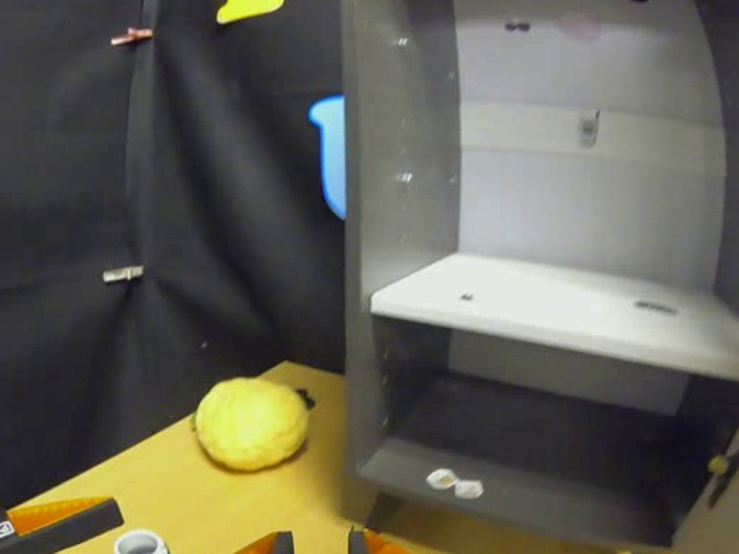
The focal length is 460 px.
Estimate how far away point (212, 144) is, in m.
0.832
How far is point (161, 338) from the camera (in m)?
1.014
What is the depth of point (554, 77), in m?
0.426
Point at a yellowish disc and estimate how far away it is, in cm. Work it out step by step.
Pixel: (252, 411)
Endpoints: (195, 424), (307, 424)
Apparent size = 307 - 195 = 112 px
Real size ~ 14.9 cm
Depth = focal length * real size / apparent size = 460 * 14.9 / 112 = 61.2 cm
